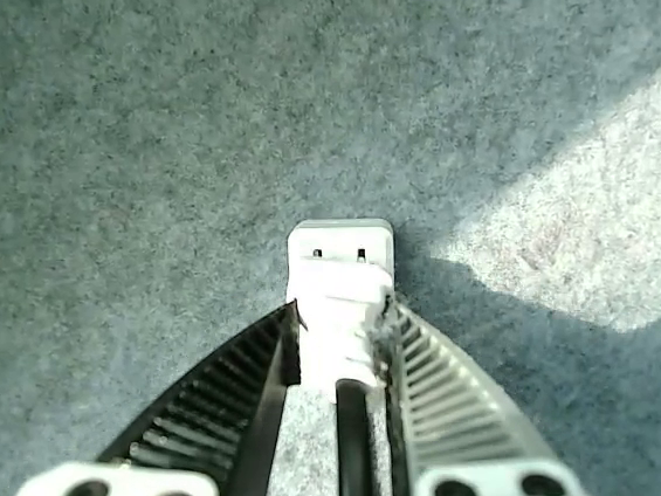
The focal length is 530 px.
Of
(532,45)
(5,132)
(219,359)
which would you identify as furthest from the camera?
(5,132)

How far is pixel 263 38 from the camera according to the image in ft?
0.529

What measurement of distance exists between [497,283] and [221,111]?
101 millimetres

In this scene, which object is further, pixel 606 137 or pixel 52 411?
pixel 52 411

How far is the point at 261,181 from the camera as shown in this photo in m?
0.168

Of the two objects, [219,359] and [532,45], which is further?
[532,45]

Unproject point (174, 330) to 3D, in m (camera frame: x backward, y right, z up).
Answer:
(-0.178, -0.052, -0.028)

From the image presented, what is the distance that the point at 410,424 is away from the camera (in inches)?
3.60

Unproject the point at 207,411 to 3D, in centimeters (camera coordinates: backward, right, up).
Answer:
(-9.3, -2.2, -2.9)

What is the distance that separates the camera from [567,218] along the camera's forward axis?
15.8cm

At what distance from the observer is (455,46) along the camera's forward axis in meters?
0.155

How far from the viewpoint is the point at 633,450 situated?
0.167m

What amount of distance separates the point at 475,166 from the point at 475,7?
4.6 cm

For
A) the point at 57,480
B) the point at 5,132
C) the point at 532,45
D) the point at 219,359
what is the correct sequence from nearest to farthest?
1. the point at 57,480
2. the point at 219,359
3. the point at 532,45
4. the point at 5,132

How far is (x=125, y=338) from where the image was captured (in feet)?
0.593

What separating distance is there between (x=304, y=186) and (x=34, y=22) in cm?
10.1

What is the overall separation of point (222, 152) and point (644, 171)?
5.00 inches

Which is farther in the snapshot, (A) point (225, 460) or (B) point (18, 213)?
(B) point (18, 213)

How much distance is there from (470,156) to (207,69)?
0.280ft

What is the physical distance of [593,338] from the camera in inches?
6.41

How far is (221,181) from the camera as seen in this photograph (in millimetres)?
169

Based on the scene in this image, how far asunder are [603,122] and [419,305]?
76 mm

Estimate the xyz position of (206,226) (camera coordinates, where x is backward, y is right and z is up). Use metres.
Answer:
(-0.172, -0.040, 0.007)
